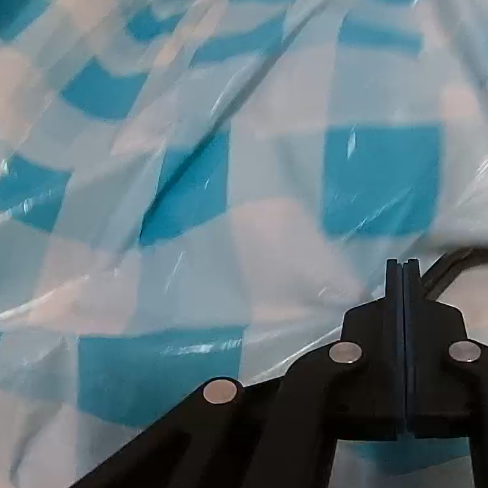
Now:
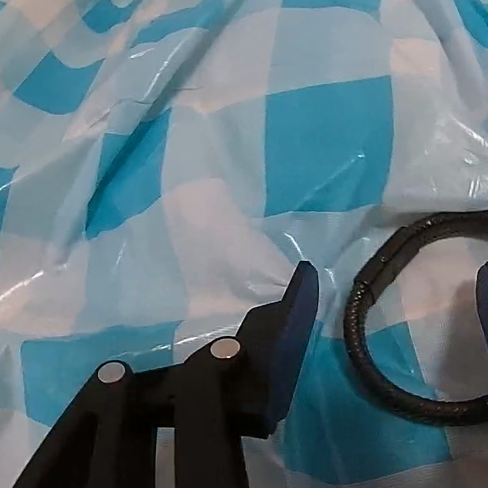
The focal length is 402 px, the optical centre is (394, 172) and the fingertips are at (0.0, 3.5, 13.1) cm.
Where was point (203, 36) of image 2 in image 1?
[263, 63]
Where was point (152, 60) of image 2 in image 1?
[214, 82]
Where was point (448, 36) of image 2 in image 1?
[484, 82]
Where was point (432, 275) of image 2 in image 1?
[471, 298]
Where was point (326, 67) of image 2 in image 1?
[377, 105]
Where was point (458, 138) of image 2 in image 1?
out of view
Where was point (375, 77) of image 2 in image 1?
[422, 119]
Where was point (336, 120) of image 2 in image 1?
[387, 155]
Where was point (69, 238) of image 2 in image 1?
[122, 245]
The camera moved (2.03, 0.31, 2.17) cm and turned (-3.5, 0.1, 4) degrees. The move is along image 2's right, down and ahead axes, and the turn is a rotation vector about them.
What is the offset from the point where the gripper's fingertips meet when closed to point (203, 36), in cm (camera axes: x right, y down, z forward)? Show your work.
Same point in image 1: (263, 63)
Lens distortion: too large to triangulate
Estimated depth ≈ 17.9 cm
Right of the camera ≈ -9.7 cm
Down from the camera ≈ -6.9 cm
Offset = (right, down, depth) - fingertips = (-9.7, -6.9, 17.9) - (0.0, 3.5, 13.1) = (-9.7, -10.4, 4.8) cm
Would closing now pinch that exact spot? no
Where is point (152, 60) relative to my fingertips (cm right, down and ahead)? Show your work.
Same point in image 1: (214, 82)
Lens distortion: too large to triangulate
Estimated depth ≈ 16.3 cm
Right of the camera ≈ -11.7 cm
Down from the camera ≈ -5.4 cm
Offset = (right, down, depth) - fingertips = (-11.7, -5.4, 16.3) - (0.0, 3.5, 13.1) = (-11.7, -8.9, 3.2) cm
Would closing now pinch that exact spot? no
